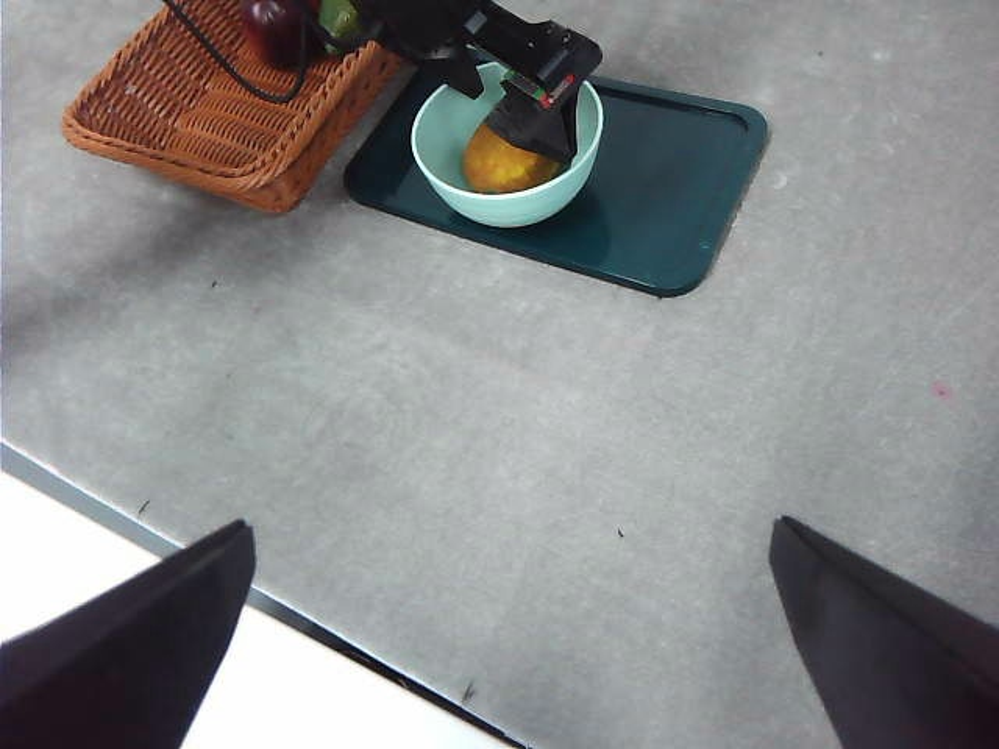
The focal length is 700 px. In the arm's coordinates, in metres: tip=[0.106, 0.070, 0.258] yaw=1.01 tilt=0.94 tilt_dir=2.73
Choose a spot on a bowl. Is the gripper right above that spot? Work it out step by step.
Bowl: pixel (455, 166)
Spot straight below the gripper: (612, 708)
Offset right in the picture ≈ -0.078 m
Offset up in the picture ≈ 0.320 m
Picture right, in the arm's axes = (cos(yaw), sin(yaw)) = (cos(1.01), sin(1.01)) = (0.532, 0.847)
Picture up, in the arm's axes = (-sin(yaw), cos(yaw)) = (-0.847, 0.532)
Move = offset right × picture right + offset up × picture up = -0.078 × (0.532, 0.847) + 0.320 × (-0.847, 0.532) = (-0.313, 0.104) m
Goal = tip + move = (0.106, 0.070) + (-0.313, 0.104) = (-0.207, 0.174) m
Length of the move = √((-0.313)² + 0.104²) = 0.330 m
Lined up (within 0.02 m)? 0.330 ≥ 0.02, so no
